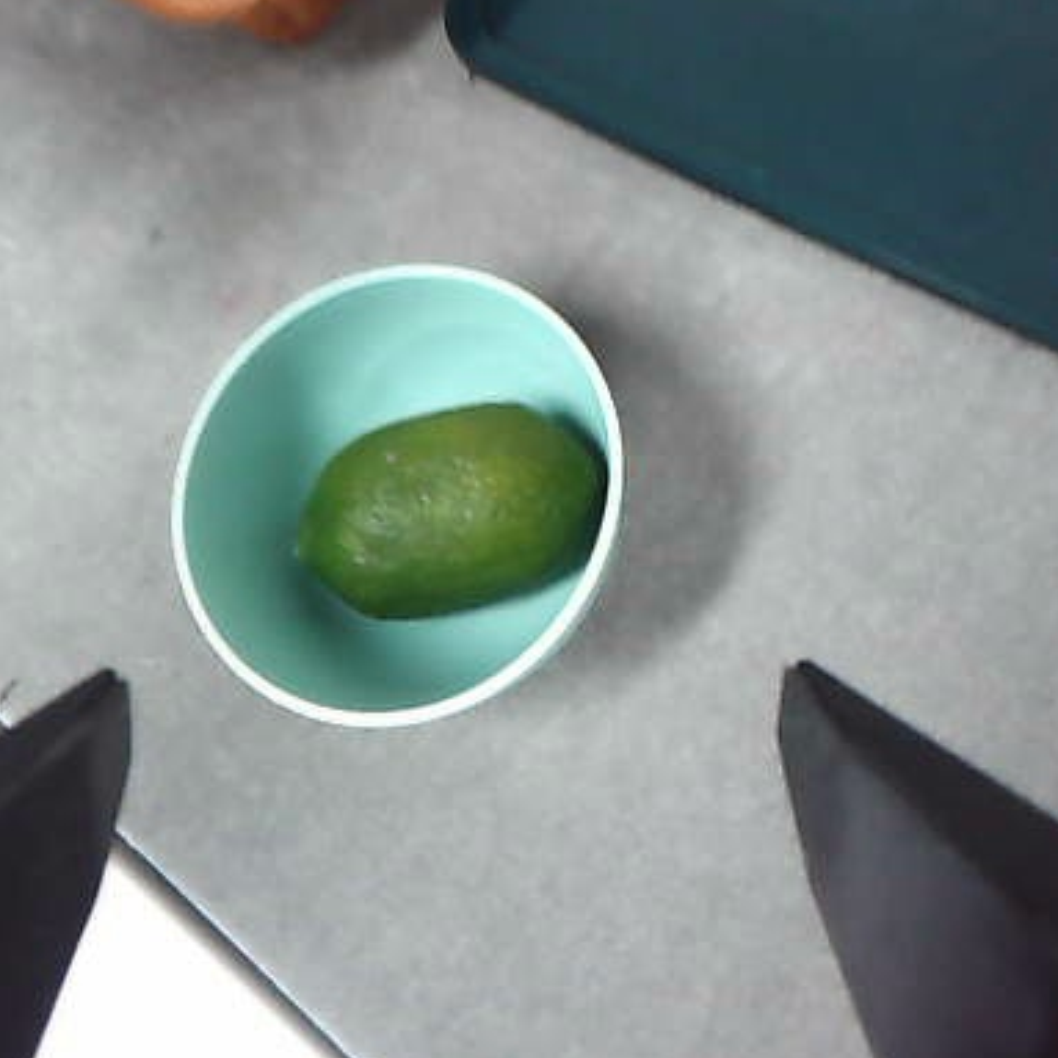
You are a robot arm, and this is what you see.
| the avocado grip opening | 54 millimetres |
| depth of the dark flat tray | 365 millimetres |
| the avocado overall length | 83 millimetres |
